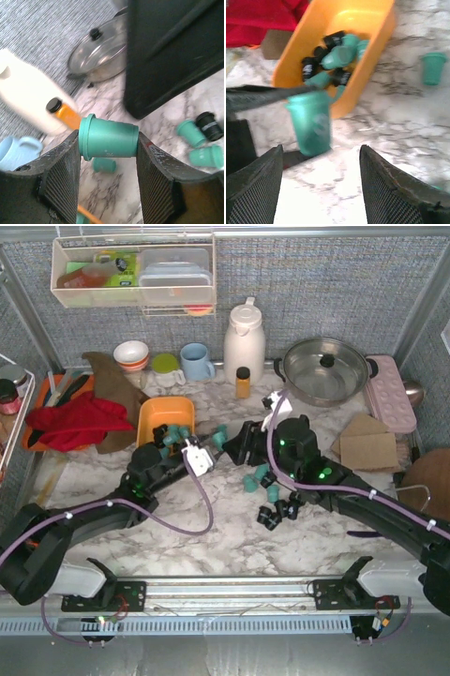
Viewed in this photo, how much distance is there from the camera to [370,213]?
114mm

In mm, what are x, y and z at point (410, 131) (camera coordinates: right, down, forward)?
(106, 29, 350)

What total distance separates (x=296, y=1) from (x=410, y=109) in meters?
0.340

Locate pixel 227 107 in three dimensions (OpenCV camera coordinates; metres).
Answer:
(-0.078, -0.003, 0.163)

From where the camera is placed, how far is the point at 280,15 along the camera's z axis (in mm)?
494

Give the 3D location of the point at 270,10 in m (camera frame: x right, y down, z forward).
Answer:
(-0.146, -0.219, 0.508)

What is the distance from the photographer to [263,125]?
1.605 ft

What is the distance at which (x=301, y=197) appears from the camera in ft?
1.270

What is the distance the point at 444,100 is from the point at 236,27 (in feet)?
1.475

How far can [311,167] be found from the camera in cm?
40.0

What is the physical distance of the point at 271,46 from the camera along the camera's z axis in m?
0.513

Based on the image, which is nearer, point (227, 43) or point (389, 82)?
point (389, 82)

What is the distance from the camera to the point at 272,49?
51.4 centimetres

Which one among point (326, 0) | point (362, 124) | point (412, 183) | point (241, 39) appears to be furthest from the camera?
point (241, 39)

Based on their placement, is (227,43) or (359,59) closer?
(359,59)

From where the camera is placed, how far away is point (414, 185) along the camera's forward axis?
0.084 meters

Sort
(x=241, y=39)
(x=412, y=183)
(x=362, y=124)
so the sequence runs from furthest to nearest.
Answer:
1. (x=241, y=39)
2. (x=362, y=124)
3. (x=412, y=183)

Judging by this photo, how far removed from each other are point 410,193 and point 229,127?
0.155 meters

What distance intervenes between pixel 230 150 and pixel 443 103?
0.292m

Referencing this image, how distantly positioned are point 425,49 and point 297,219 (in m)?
0.348

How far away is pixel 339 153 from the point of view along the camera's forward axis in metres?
0.386

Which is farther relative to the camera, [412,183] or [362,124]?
[362,124]

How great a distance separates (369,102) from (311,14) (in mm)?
201
